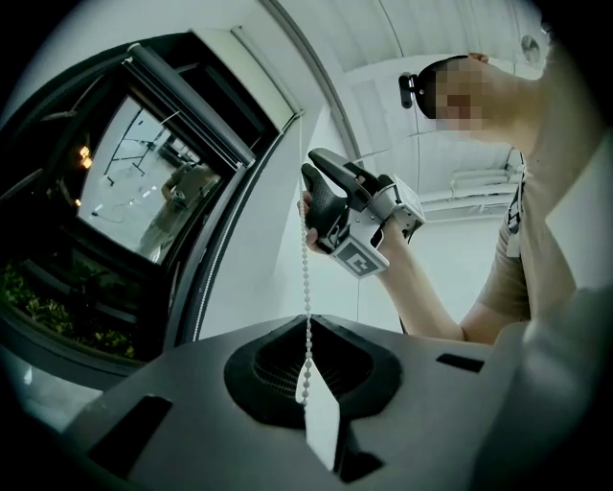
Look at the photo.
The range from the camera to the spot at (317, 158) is 7 inches.
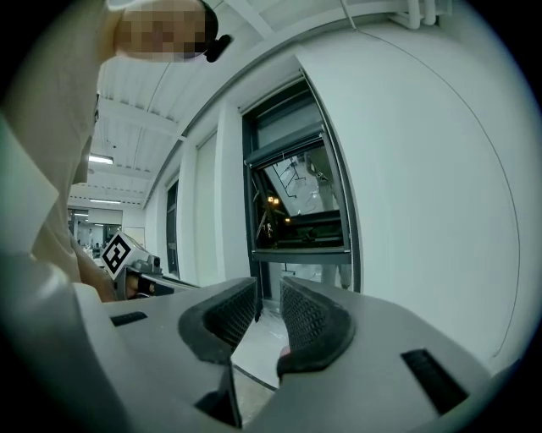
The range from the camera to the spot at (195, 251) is 57 inches.
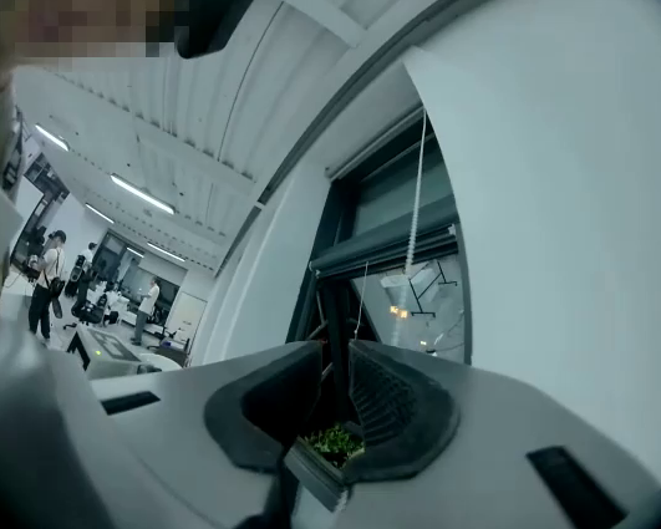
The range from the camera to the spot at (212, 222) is 116 inches.
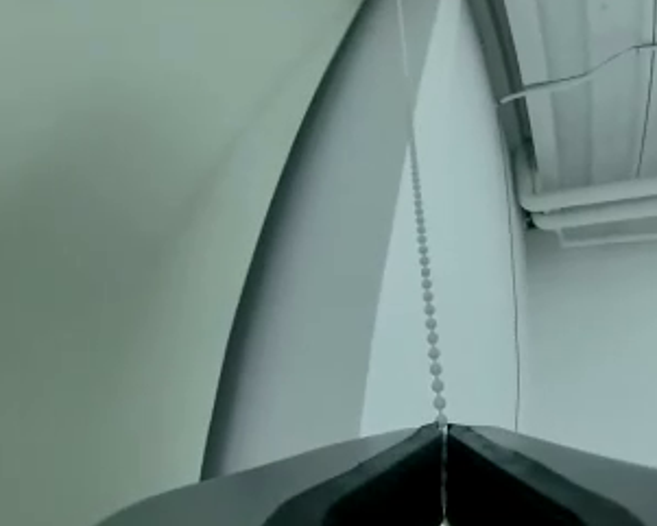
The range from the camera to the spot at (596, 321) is 51 inches.
